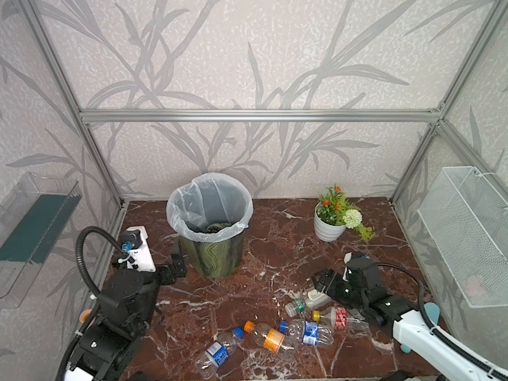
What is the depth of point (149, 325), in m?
0.52
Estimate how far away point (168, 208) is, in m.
0.85
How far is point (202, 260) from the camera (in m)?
0.90
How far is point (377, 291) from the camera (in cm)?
63.9
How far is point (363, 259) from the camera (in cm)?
67.6
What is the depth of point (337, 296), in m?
0.74
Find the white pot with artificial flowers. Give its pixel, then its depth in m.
(334, 212), 0.995 m
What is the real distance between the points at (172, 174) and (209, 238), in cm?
50.2
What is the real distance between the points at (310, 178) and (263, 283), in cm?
49.4
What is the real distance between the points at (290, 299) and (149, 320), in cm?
53.6
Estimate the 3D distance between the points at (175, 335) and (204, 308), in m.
0.12
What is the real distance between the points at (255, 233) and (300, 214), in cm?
20.8
